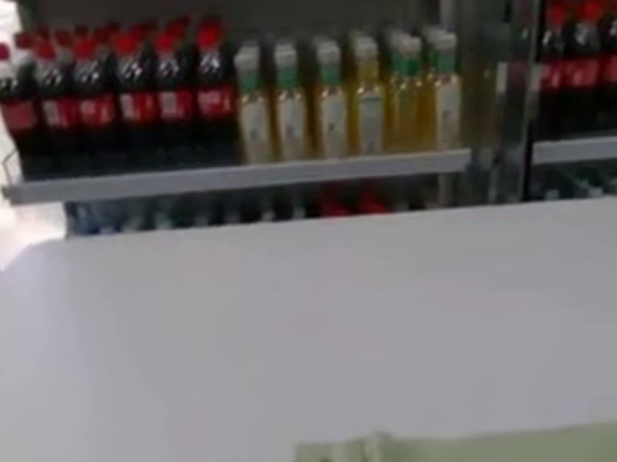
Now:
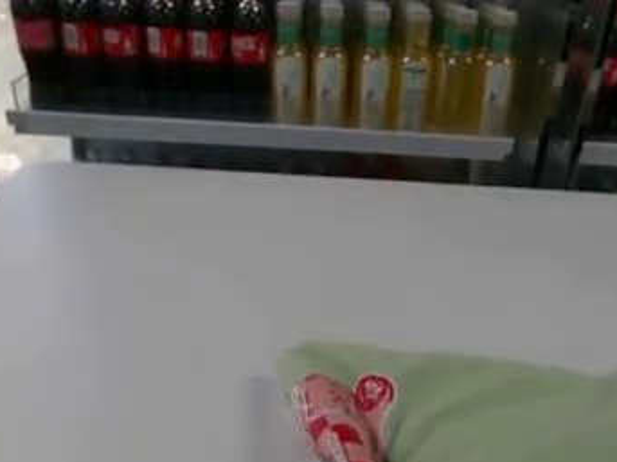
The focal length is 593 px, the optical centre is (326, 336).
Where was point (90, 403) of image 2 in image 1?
[99, 449]
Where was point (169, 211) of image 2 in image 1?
[151, 274]
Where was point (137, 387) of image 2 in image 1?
[135, 431]
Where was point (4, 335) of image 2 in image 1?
[26, 402]
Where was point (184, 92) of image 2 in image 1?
[161, 148]
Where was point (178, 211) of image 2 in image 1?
[159, 273]
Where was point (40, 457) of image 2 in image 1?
out of view
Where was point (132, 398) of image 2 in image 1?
[131, 440]
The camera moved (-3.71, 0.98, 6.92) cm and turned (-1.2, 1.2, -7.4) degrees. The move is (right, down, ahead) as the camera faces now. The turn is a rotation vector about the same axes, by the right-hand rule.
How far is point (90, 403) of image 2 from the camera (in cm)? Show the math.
Same point in image 1: (99, 449)
Lens distortion: small
With the camera's turn undone = (99, 449) rotated by (1.2, -1.2, 7.4) degrees = (73, 406)
Disparity in x = 73 - 90 = -17 px
Pixels from centre = 73 - 326 = -253 px
Depth = (focal length * move right - pixels from centre * move ahead) / disparity = (593 * (-3.71) - (-253) * 6.92) / (-17) = (-2200.03 - (-1750.76)) / (-17) = -449.27 / (-17) = 26.4 cm
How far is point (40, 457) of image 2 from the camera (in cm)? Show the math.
Same point in image 1: out of view, so can't triangulate
Depth by eye: about 23.4 cm
